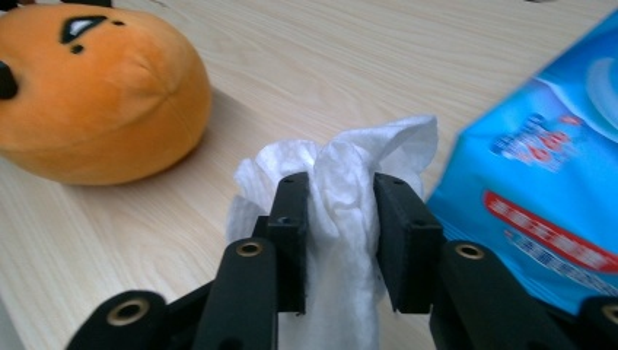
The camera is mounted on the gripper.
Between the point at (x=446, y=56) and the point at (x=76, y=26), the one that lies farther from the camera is the point at (x=446, y=56).
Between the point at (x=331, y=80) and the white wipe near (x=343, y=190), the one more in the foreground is the white wipe near (x=343, y=190).
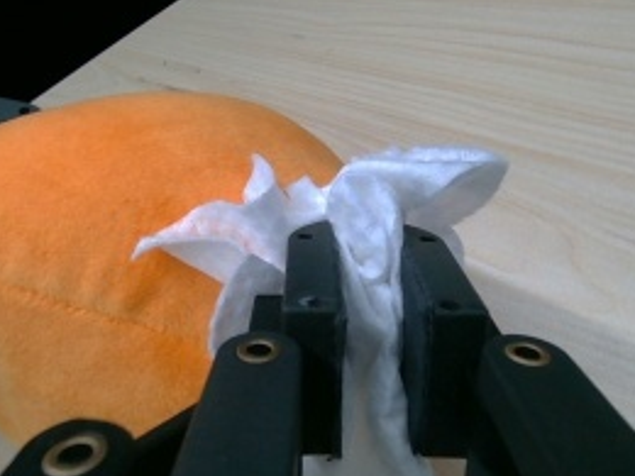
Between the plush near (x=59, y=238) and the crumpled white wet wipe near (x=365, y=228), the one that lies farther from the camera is the plush.
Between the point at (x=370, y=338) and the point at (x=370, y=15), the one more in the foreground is the point at (x=370, y=338).
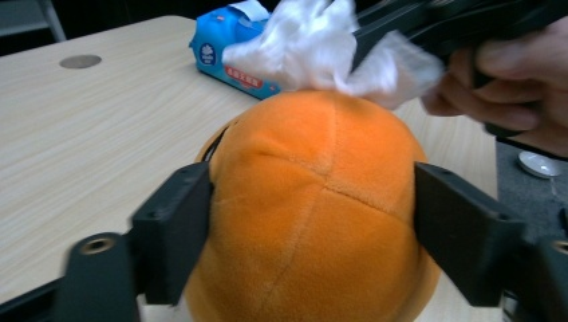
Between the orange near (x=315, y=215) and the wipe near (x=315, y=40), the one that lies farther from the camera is the wipe.
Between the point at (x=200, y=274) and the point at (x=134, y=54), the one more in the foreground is the point at (x=200, y=274).
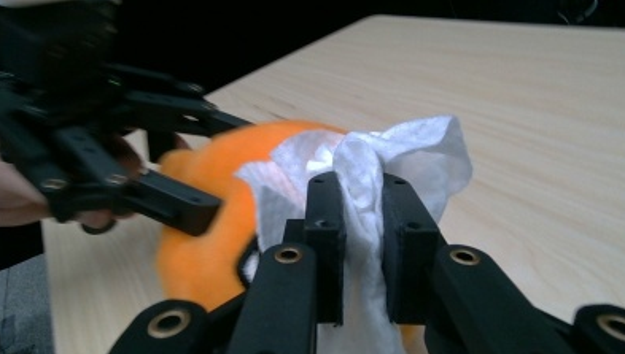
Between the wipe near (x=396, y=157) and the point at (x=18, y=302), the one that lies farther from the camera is the point at (x=18, y=302).
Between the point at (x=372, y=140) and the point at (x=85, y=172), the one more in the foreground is the point at (x=372, y=140).
